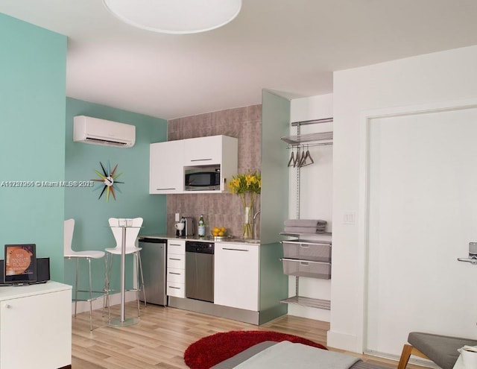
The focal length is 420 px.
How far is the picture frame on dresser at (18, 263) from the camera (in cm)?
286.9
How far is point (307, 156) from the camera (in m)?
5.188
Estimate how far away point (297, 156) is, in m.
5.238
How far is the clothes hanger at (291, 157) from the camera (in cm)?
531.6
